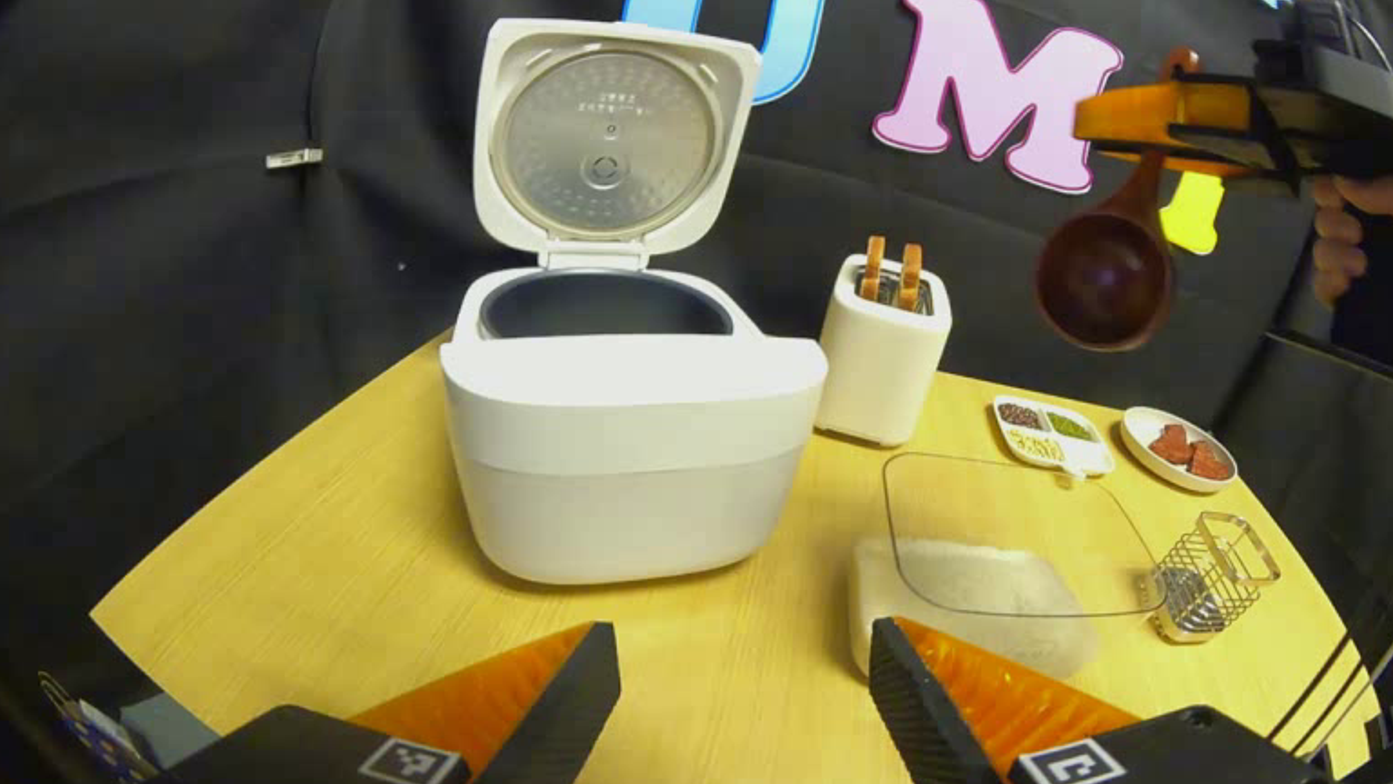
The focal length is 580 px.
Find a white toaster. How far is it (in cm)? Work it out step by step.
Location: (884, 347)
Opposite edges: (822, 325), (939, 357)
Size in the image = sqrt((939 - 822)^2 + (357 - 325)^2) = 121 px
Actual size: about 11.9 cm
Depth = focal length * actual size / size in the image = 580 * 11.9 / 121 = 57.0 cm
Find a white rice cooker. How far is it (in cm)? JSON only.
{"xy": [626, 449], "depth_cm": 29.0}
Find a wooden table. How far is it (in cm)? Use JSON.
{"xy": [352, 559], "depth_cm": 32.7}
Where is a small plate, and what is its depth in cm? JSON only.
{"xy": [1181, 449], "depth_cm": 63.7}
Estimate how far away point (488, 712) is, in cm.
9.4
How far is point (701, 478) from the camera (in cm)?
31.7
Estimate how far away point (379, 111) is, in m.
0.68
